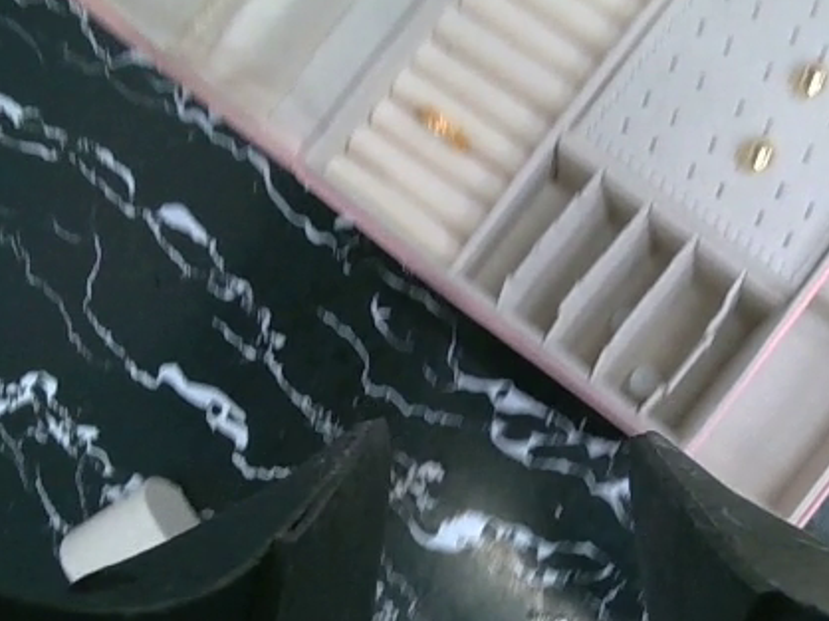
Operator: Along the approach axis only, how far from the fingertips to the case seen at (x=714, y=129)?
Robot: 151 mm.
Operator: Give me the range from the camera to the gold stud seen at (x=433, y=120).
Robot: 281 mm.
Operator: Sideways move to line up with the gold stud seen at (x=433, y=120), please.
Robot: 32 mm left.
